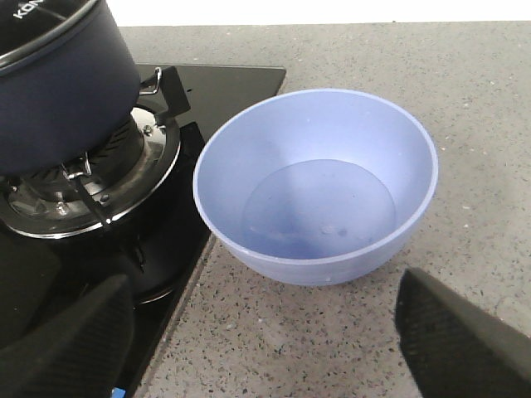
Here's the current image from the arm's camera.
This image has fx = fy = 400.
The fingertips would draw level with the pot at pixel 70,79 after a forward move of 7.2 in.
The lateral and vertical move bringing the gripper in line with the pot at pixel 70,79 is 5.1 in left and 1.8 in up.
